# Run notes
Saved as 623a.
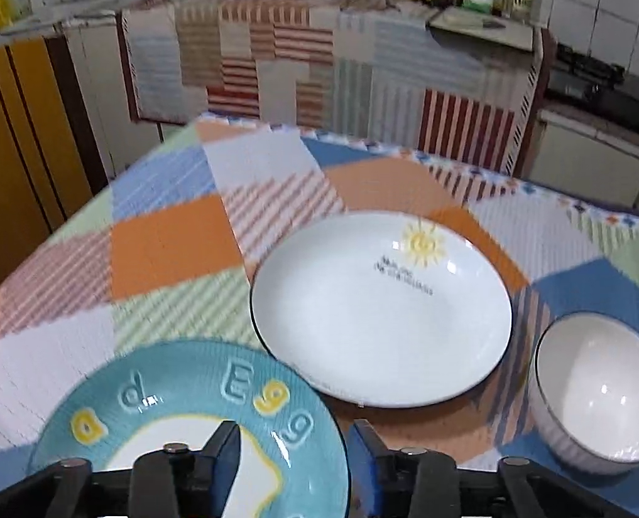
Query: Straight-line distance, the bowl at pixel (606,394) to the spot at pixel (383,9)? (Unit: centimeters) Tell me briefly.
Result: My estimate is 120.1 centimeters.
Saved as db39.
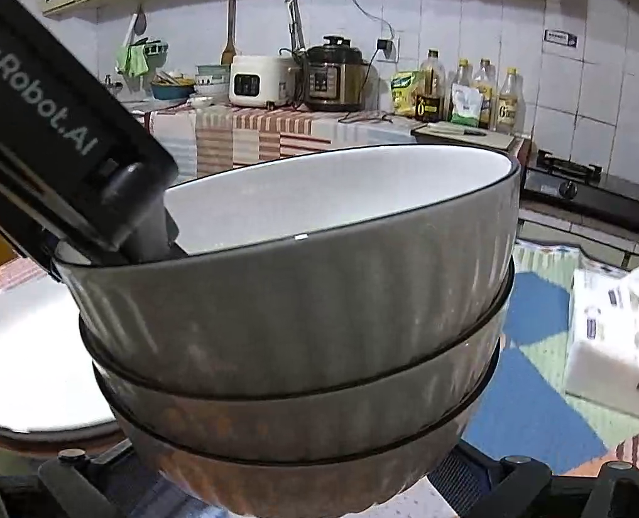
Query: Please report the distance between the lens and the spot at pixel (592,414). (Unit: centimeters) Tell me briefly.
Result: Estimated at 28.2 centimeters.
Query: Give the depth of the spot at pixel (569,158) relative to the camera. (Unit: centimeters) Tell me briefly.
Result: That's 145.7 centimeters.
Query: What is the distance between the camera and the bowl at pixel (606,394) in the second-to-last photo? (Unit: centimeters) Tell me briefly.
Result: 29.1 centimeters, roughly.
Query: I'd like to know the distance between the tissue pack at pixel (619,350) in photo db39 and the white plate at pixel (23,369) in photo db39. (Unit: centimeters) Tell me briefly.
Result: My estimate is 42.3 centimeters.
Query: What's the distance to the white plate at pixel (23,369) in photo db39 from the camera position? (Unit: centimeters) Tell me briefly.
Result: The camera is 28.0 centimeters from the white plate at pixel (23,369) in photo db39.
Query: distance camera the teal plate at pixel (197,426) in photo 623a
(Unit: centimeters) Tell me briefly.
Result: I'd say 27.5 centimeters.
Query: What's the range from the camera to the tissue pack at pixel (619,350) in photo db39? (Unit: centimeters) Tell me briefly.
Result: The tissue pack at pixel (619,350) in photo db39 sits about 27.6 centimeters away.
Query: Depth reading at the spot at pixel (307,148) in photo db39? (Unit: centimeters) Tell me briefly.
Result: About 144.6 centimeters from the camera.
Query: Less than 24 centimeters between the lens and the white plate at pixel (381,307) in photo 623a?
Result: No.
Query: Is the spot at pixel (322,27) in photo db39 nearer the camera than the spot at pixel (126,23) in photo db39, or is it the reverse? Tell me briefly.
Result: The spot at pixel (322,27) in photo db39.
